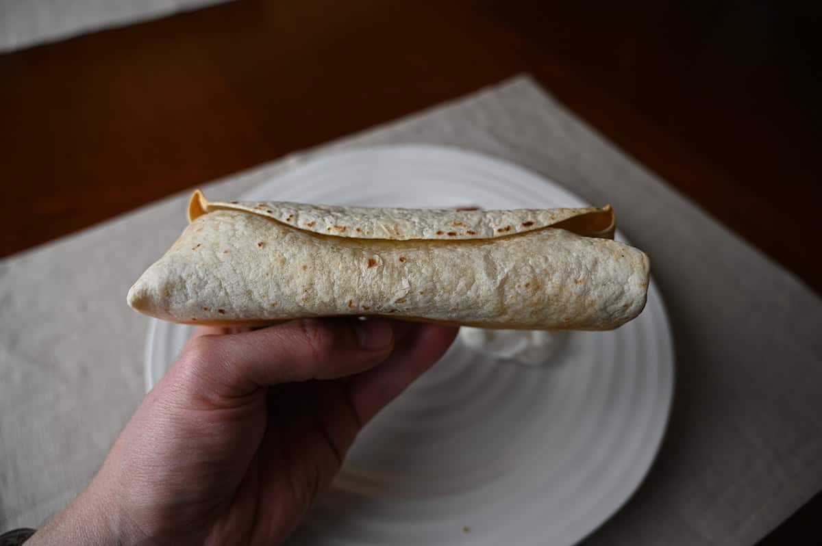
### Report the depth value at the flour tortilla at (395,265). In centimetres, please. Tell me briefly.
The flour tortilla at (395,265) appears at a camera distance of 22.5 centimetres.

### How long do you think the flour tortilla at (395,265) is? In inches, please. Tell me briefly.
Taking its longest dimension, the flour tortilla at (395,265) measures about 6.3 inches.

